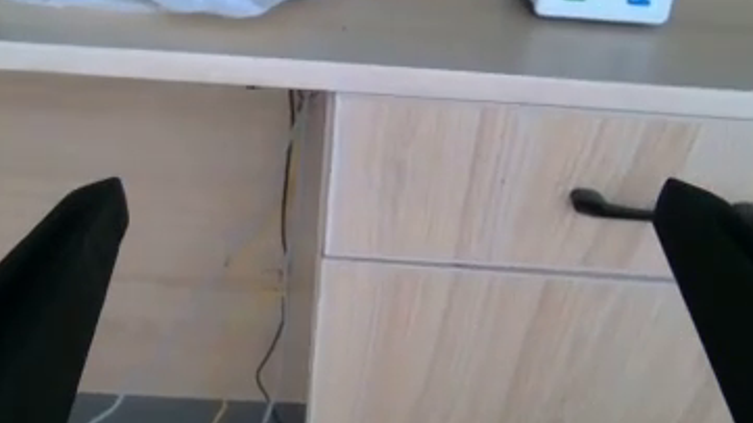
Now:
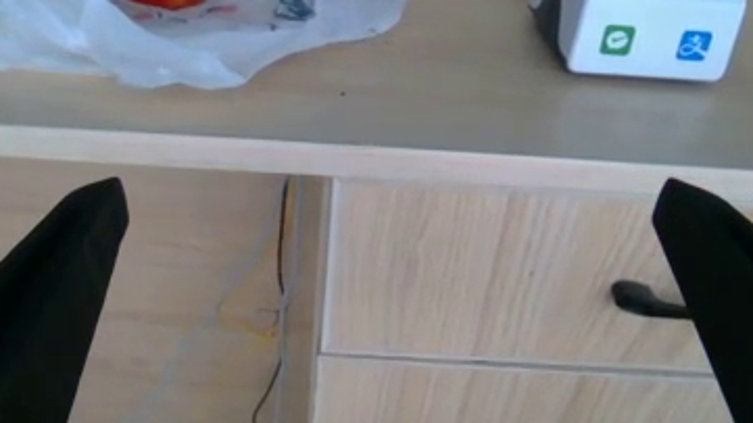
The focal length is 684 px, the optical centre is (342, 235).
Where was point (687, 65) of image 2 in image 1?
[636, 9]
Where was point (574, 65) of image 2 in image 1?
[540, 9]
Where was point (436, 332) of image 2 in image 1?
[424, 236]
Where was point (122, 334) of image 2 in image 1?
[133, 294]
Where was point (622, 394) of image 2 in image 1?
[584, 297]
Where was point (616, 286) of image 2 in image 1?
[574, 193]
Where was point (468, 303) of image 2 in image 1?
[450, 208]
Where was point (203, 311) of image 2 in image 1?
[210, 271]
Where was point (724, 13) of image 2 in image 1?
out of view
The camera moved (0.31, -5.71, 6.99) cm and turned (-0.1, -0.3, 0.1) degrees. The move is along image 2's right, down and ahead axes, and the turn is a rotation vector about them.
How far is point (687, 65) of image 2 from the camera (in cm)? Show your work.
Same point in image 1: (636, 9)
Lens distortion: small
Without the rotation = (636, 9) rotated by (0.1, 0.3, -0.1) degrees = (640, 7)
Parallax in y = 7 − 65 = -58 px
Pixels from centre = 7 − 235 = -228 px
Depth = (focal length × move down − pixels from centre × move ahead) ÷ parallax = (684 × (-5.71) − (-228) × 6.99) ÷ (-58) = (-3905.64 − (-1593.72)) ÷ (-58) = -2311.92 ÷ (-58) = 39.9 cm
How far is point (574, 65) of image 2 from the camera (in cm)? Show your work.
Same point in image 1: (540, 9)
Lens distortion: small
Without the rotation = (540, 9) rotated by (0.1, 0.3, -0.1) degrees = (544, 7)
Parallax in y = 7 − 65 = -58 px
Pixels from centre = 7 − 235 = -228 px
Depth = (focal length × move down − pixels from centre × move ahead) ÷ parallax = (684 × (-5.71) − (-228) × 6.99) ÷ (-58) = (-3905.64 − (-1593.72)) ÷ (-58) = -2311.92 ÷ (-58) = 39.9 cm
